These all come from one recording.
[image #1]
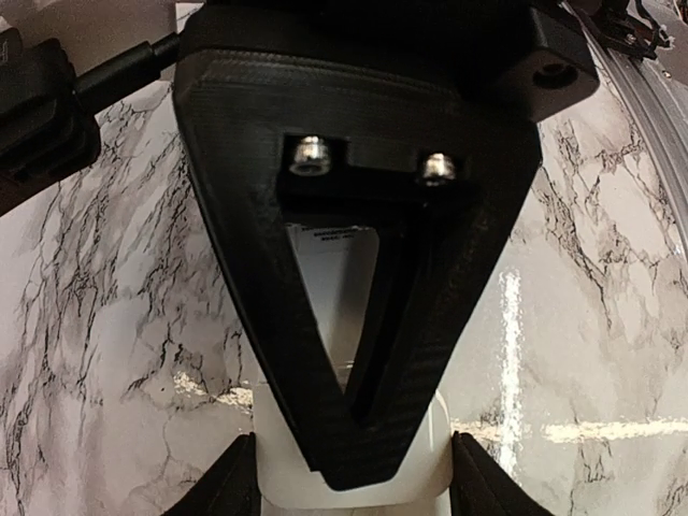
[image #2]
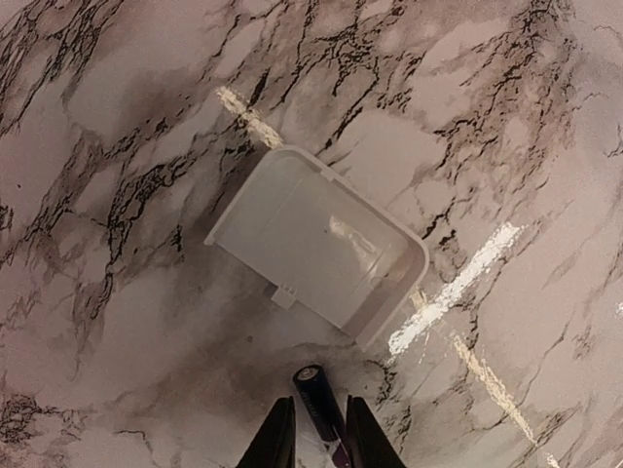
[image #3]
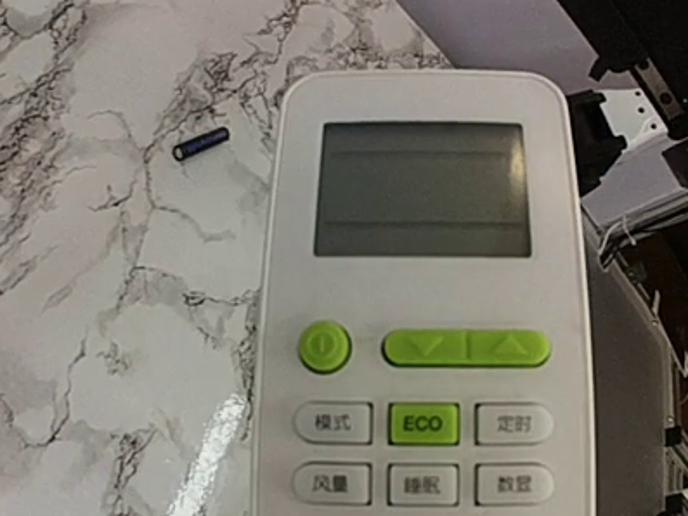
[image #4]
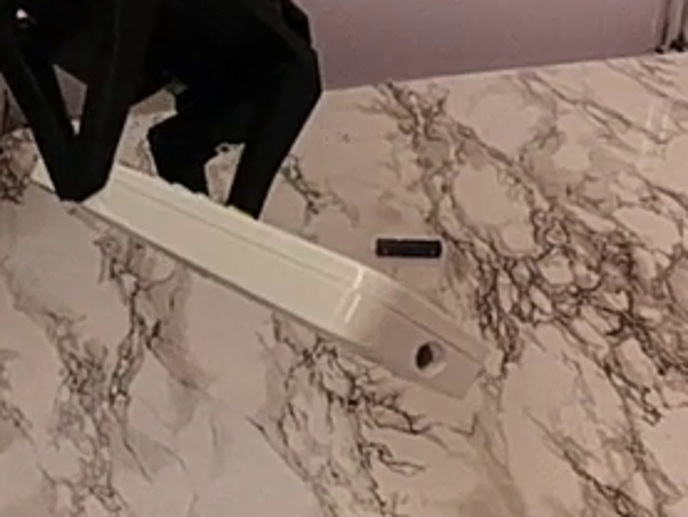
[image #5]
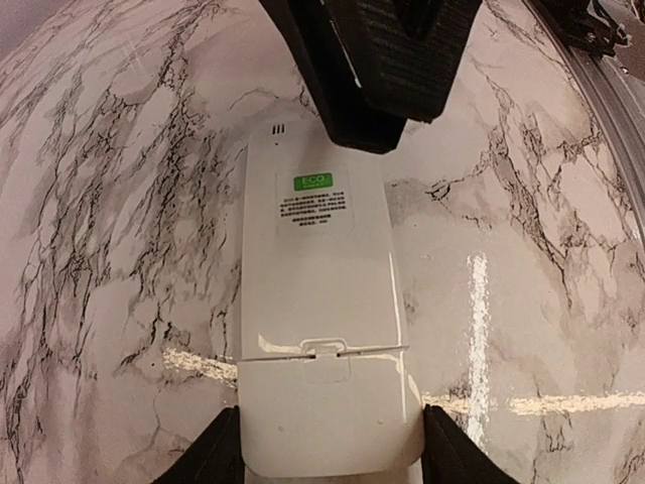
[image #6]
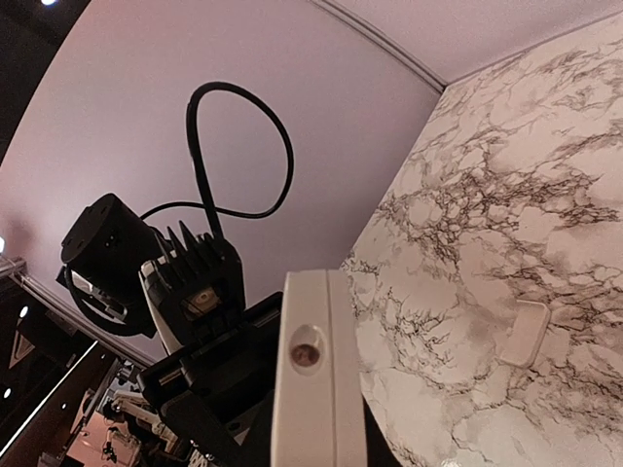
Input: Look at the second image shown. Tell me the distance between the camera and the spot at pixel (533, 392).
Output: It's roughly 109 mm from the lens.
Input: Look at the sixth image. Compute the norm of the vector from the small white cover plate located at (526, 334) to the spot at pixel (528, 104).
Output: Somewhere around 336 mm.
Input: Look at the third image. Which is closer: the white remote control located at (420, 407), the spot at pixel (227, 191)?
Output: Going with the white remote control located at (420, 407).
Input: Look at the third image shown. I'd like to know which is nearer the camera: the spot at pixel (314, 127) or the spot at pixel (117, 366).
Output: The closer one is the spot at pixel (314, 127).
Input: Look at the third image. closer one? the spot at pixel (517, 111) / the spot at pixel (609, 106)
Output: The nearer one is the spot at pixel (517, 111).
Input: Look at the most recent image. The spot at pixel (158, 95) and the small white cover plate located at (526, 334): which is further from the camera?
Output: The spot at pixel (158, 95) is deeper.
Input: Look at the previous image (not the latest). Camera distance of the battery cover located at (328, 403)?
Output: Around 90 mm.
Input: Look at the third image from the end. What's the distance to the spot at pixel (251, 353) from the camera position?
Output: It's about 487 mm away.
